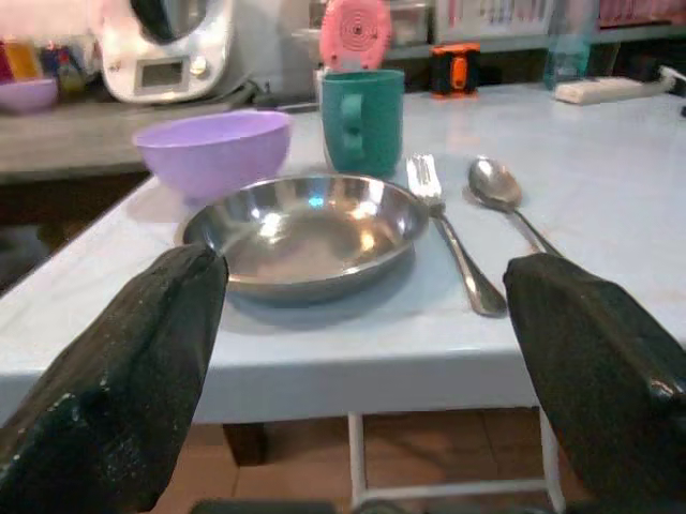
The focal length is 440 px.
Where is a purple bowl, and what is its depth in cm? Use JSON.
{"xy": [213, 150], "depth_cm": 34.0}
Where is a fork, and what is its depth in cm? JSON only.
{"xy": [450, 230], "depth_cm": 30.8}
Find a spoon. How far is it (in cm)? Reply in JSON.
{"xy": [497, 194], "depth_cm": 34.2}
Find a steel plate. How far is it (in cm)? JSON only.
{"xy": [304, 235], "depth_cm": 31.8}
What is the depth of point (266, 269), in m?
0.28
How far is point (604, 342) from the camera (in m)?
0.07
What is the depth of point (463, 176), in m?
0.42
